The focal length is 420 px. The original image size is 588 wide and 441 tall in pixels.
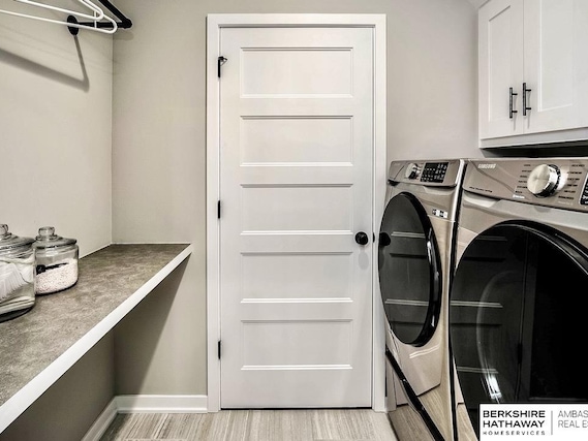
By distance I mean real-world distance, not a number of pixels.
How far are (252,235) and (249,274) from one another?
8.2 inches

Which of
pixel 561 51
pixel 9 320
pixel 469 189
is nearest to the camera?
pixel 9 320

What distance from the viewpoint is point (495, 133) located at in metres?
2.05

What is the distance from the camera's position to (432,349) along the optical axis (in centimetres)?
145

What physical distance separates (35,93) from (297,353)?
1693 mm

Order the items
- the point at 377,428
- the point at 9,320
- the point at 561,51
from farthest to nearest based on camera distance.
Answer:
the point at 377,428
the point at 561,51
the point at 9,320

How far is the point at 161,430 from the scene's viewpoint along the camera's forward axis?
81.5 inches

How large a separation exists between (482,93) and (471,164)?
1.10 m

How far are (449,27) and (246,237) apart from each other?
1538 mm

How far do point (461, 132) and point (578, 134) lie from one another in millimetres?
740

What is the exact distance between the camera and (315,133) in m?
2.19

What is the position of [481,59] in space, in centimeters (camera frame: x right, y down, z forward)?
(97, -84, 216)

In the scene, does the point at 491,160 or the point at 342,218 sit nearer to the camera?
the point at 491,160

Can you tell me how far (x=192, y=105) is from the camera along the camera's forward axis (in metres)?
2.19

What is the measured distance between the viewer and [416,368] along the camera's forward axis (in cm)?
161

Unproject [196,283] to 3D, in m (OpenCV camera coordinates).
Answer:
(-0.52, 0.34, 2.23)

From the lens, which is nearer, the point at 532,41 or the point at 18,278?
the point at 18,278

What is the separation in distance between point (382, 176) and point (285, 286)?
781 millimetres

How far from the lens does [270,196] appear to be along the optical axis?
2204 millimetres

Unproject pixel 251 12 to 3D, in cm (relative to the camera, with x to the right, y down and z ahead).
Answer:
(-22, -108, 216)

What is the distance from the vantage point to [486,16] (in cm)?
210

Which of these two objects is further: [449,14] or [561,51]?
[449,14]

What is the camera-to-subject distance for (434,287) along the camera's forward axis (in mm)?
1412
